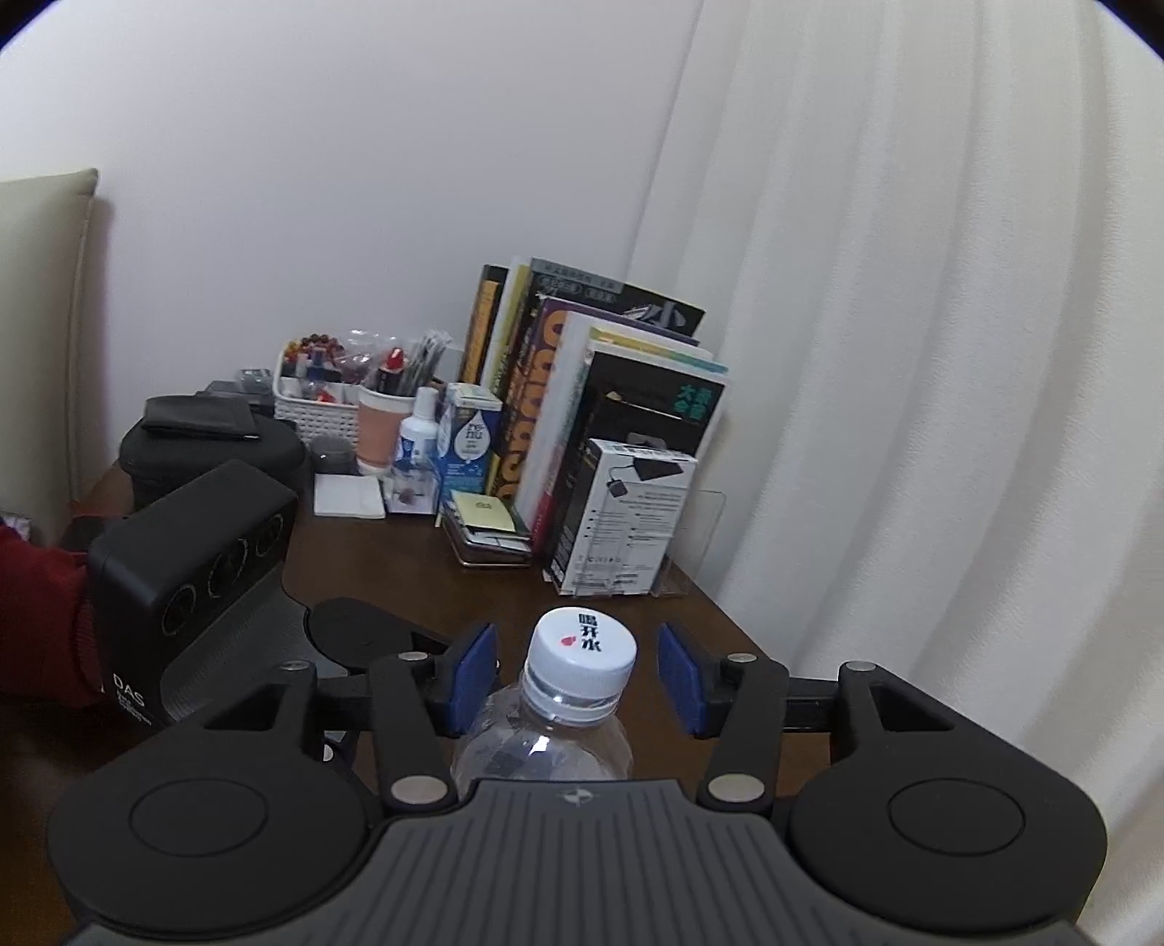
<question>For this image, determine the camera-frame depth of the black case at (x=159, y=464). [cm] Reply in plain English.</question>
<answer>The black case at (x=159, y=464) has a depth from the camera of 40.3 cm.</answer>
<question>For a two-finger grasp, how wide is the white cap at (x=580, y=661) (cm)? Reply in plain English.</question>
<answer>The white cap at (x=580, y=661) measures 2.7 cm across.</answer>
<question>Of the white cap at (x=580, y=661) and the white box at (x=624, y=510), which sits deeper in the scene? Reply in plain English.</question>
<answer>Measured from the camera, the farther of the white cap at (x=580, y=661) and the white box at (x=624, y=510) is the white box.</answer>
